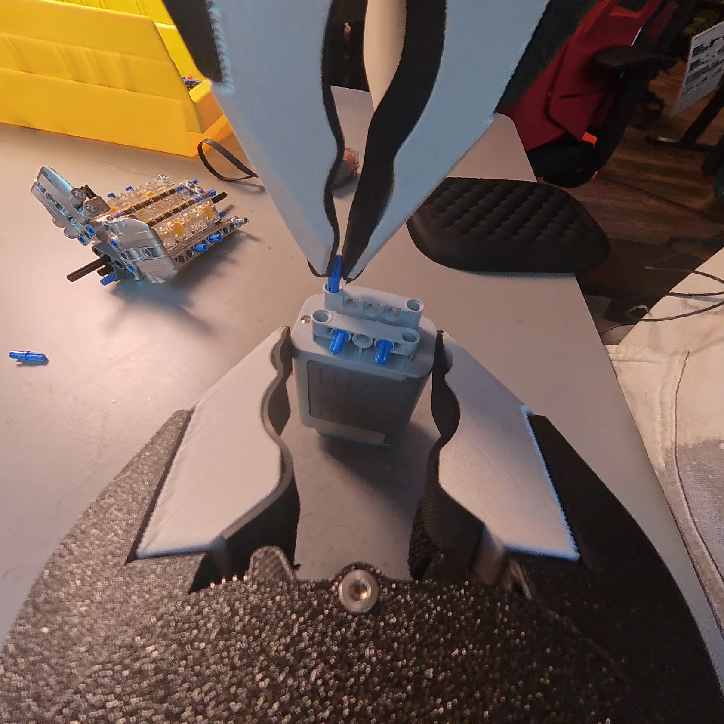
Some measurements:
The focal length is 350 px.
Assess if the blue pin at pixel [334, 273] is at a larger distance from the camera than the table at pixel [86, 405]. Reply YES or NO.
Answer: NO
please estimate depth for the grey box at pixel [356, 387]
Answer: 14.0 cm
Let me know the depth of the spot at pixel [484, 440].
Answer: 8.3 cm
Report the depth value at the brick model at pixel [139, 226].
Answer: 20.0 cm
